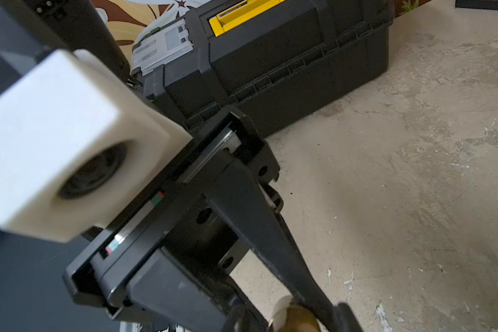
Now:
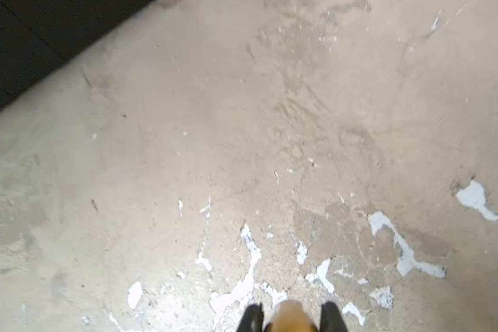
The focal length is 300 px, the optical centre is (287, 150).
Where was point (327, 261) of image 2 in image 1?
out of view
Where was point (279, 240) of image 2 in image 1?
[408, 326]
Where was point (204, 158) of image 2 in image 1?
[350, 241]
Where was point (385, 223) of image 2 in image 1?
out of view
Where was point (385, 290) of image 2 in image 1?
out of view
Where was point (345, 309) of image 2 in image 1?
out of view
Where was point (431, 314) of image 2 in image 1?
out of view
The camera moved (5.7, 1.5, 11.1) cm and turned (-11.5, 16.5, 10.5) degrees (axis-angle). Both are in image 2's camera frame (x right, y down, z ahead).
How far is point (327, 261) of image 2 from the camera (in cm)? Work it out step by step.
Same point in image 1: out of view, so can't triangulate
Depth ≈ 22.6 cm
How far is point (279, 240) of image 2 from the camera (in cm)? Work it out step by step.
Same point in image 1: (408, 326)
Lens distortion: small, but non-square pixels can throw off triangulation
Depth ≈ 23.9 cm
